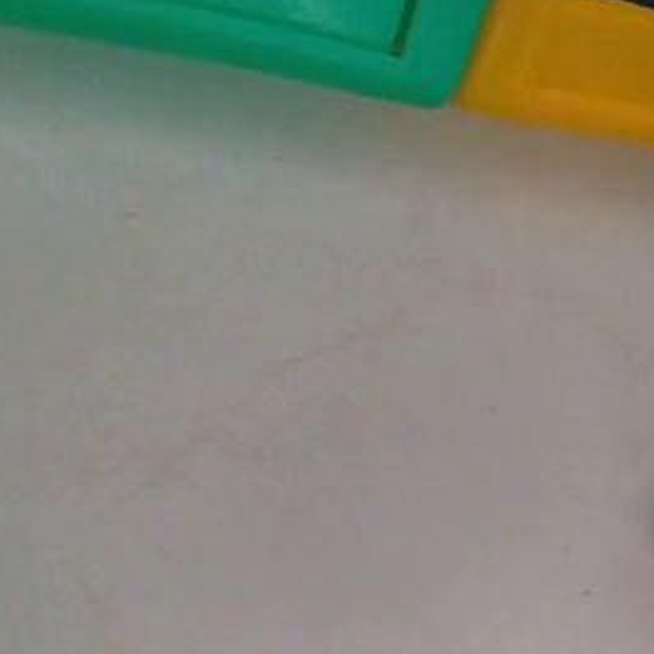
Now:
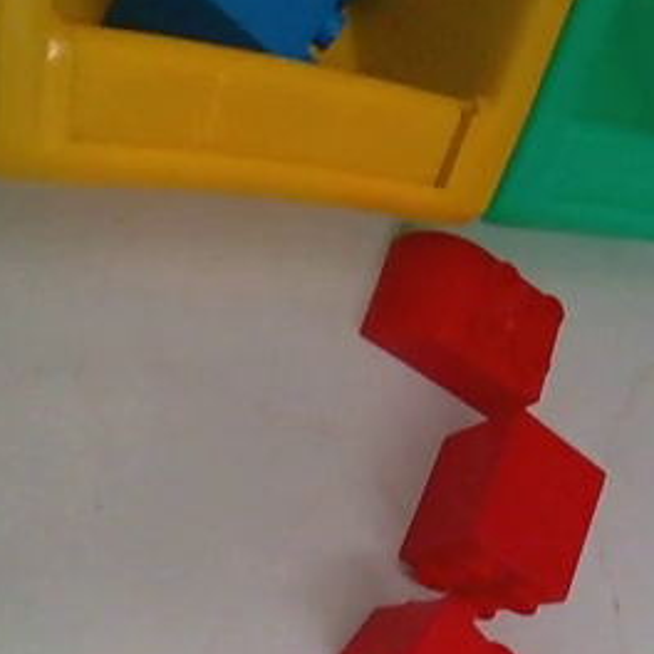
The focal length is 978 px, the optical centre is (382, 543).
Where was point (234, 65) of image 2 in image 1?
out of view
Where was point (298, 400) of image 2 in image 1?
[652, 337]
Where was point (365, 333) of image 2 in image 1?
out of view
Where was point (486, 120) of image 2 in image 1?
out of view
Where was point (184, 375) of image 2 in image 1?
[564, 304]
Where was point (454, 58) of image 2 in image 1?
out of view
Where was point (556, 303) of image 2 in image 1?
out of view
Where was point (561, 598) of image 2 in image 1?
out of view
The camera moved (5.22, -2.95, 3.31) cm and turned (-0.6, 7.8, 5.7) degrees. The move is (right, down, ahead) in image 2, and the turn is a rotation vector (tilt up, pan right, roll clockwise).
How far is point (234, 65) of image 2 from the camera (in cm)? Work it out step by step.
Match in image 1: out of view, so can't triangulate
Depth ≈ 19.0 cm
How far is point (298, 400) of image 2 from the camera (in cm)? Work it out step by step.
Match in image 1: (652, 337)
Lens distortion: small
With the camera's turn undone = (652, 337) rotated by (0.6, -7.8, -5.7) degrees = (492, 313)
Parallax in x = 492 − 298 = 194 px
Pixels from centre = 492 − 382 = 110 px
Depth = (focal length × move right − pixels from centre × move ahead) ÷ parallax = (978 × 5.22 − 110 × 3.31) ÷ 194 = (5105.16 − 364.1) ÷ 194 = 4741.06 ÷ 194 = 24.4 cm
